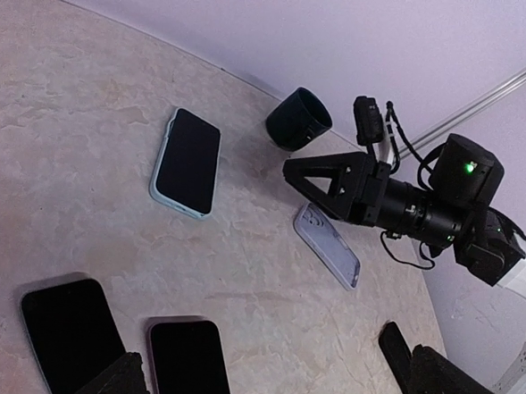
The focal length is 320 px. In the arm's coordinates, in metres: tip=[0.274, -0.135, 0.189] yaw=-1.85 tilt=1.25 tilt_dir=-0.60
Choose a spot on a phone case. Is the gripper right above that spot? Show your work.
Phone case: at (313, 225)
Going straight down, the gripper lands at: (115, 388)
Offset right in the picture ≈ 0.247 m
Offset up in the picture ≈ 0.272 m
Picture right, in the arm's axes = (cos(yaw), sin(yaw)) = (cos(-1.85), sin(-1.85)) = (-0.276, -0.961)
Picture up, in the arm's axes = (-sin(yaw), cos(yaw)) = (0.961, -0.276)
Move = offset right × picture right + offset up × picture up = 0.247 × (-0.276, -0.961) + 0.272 × (0.961, -0.276) = (0.193, -0.312) m
New position = tip + move = (0.274, -0.135) + (0.193, -0.312) = (0.467, -0.447) m
Length of the move = √(0.193² + (-0.312)²) = 0.367 m
Lined up (within 0.02 m)? 0.367 ≥ 0.02, so no
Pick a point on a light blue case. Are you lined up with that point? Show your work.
Light blue case: at (154, 192)
Going straight down, the gripper lands at: (115, 388)
Offset right in the picture ≈ -0.006 m, after correcting for the viewing angle (in raw pixels, the point is right of the landing spot)
Offset up in the picture ≈ 0.191 m
Picture right, in the arm's axes = (cos(yaw), sin(yaw)) = (cos(-1.85), sin(-1.85)) = (-0.276, -0.961)
Picture up, in the arm's axes = (-sin(yaw), cos(yaw)) = (0.961, -0.276)
Move = offset right × picture right + offset up × picture up = -0.006 × (-0.276, -0.961) + 0.191 × (0.961, -0.276) = (0.185, -0.047) m
New position = tip + move = (0.274, -0.135) + (0.185, -0.047) = (0.459, -0.182) m
Length of the move = √(0.185² + (-0.047)²) = 0.191 m
Lined up (within 0.02 m)? 0.191 ≥ 0.02, so no
